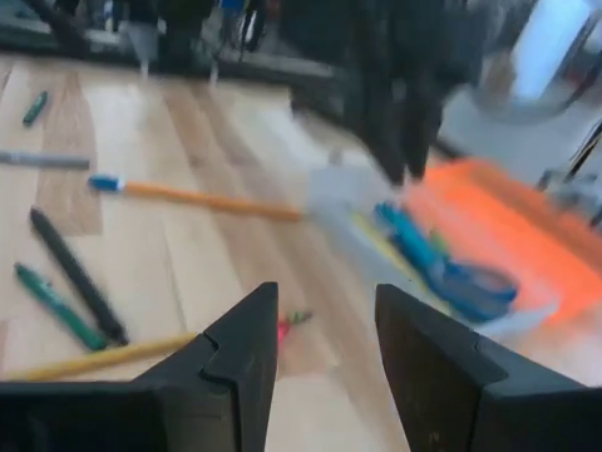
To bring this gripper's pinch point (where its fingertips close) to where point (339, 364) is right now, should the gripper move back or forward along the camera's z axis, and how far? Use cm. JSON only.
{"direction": "forward", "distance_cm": 15.2}

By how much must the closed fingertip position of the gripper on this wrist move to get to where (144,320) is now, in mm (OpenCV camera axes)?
(-104, 39, 139)

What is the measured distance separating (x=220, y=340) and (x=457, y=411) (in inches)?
1.61

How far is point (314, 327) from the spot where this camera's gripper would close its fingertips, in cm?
17.9

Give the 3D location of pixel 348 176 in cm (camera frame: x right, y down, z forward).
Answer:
(4.8, -5.1, 42.2)

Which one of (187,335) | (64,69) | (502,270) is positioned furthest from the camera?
(64,69)

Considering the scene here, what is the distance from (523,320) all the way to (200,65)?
1.881ft

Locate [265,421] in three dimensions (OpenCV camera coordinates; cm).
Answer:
(-0.7, 4.1, 8.4)

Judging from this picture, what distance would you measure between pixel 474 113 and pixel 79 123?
14.560ft

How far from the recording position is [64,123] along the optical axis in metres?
0.42

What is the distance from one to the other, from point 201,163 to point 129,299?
204mm

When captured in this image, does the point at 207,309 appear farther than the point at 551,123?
No

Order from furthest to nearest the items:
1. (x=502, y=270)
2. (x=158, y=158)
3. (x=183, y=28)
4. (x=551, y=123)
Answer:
(x=551, y=123) → (x=183, y=28) → (x=158, y=158) → (x=502, y=270)

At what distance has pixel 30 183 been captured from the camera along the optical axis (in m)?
0.33

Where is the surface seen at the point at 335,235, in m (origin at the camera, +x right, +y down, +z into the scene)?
(0.031, 0.009, 0.369)

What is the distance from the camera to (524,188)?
1.593 ft

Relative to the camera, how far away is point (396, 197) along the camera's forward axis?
458 mm

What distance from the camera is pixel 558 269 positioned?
41.8 centimetres

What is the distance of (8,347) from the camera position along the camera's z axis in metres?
0.21

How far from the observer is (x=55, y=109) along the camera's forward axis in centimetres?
44.3

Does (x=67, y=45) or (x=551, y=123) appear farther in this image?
(x=551, y=123)

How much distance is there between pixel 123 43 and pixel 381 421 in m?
0.64

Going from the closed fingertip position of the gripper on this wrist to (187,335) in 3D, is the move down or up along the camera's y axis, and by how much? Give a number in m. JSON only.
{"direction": "down", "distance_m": 0.047}

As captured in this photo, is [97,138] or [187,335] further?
[97,138]

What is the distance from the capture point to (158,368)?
0.06 metres

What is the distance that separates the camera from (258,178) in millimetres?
433

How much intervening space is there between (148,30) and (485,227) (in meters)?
0.58
